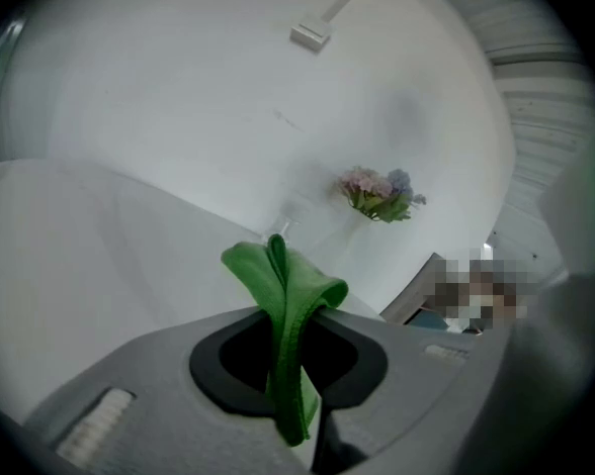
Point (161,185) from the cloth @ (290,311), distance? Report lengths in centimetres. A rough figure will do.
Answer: about 48 cm
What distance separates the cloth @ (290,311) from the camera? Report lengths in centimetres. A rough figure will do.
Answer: about 9 cm
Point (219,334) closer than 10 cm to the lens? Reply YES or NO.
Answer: YES
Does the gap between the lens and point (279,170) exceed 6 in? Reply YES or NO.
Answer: YES
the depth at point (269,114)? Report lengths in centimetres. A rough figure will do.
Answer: about 31 cm
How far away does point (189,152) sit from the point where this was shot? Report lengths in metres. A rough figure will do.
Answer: about 0.31 m
